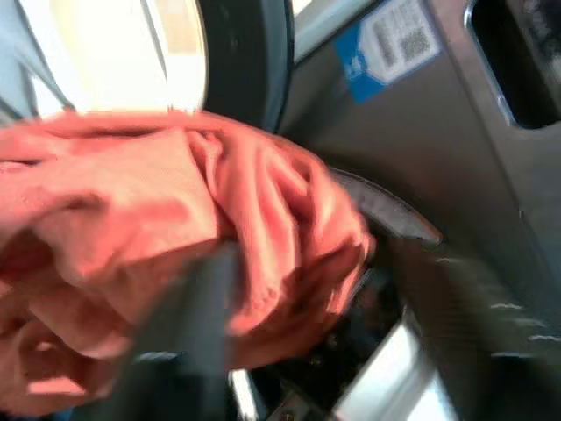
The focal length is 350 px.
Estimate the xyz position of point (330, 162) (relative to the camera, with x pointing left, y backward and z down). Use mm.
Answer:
(-46, -298, -44)

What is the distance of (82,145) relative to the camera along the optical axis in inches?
5.89

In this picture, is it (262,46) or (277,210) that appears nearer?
(277,210)

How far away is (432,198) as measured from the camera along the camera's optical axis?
249mm

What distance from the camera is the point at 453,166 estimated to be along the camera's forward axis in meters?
0.24

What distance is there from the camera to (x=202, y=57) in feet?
0.79

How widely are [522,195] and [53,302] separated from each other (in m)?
0.27

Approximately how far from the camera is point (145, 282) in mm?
140

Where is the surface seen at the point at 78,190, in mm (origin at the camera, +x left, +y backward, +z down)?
(77, -132, -9)

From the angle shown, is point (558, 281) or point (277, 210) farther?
point (558, 281)

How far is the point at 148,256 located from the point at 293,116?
21.6 centimetres

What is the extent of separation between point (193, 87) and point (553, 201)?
0.25 m

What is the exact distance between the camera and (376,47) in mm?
261

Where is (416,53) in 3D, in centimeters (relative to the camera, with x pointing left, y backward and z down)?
(-10.0, -24.4, -11.5)

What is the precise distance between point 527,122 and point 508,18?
0.07m

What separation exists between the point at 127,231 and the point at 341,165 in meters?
0.20

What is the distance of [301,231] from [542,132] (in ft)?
0.55

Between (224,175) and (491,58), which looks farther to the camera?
(491,58)

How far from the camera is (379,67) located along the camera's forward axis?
26.2cm

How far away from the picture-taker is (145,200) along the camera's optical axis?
0.14 meters

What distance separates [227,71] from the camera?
0.806ft
